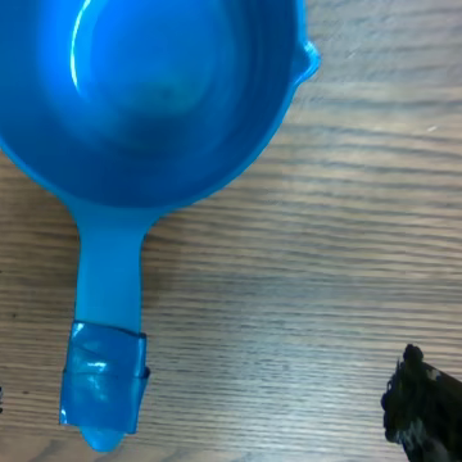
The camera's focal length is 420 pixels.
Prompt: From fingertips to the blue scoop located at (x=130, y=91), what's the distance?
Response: 100 millimeters.

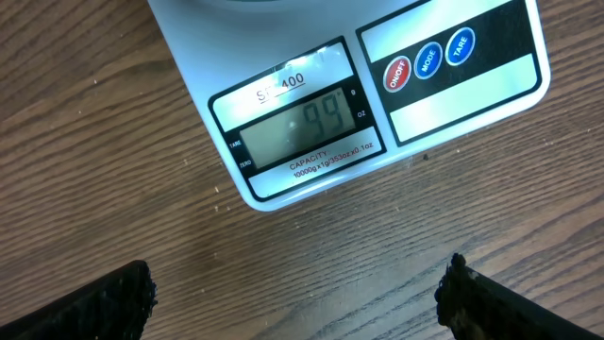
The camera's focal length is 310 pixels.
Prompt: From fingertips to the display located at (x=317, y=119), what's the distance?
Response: 74 millimeters.

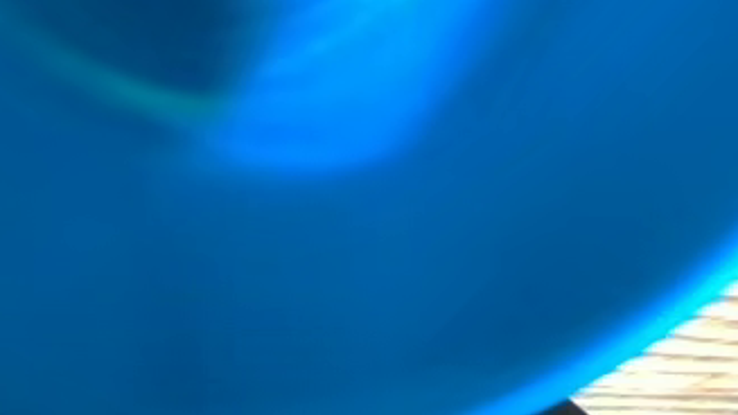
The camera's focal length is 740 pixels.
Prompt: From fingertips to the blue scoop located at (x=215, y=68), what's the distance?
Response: 39 millimeters.

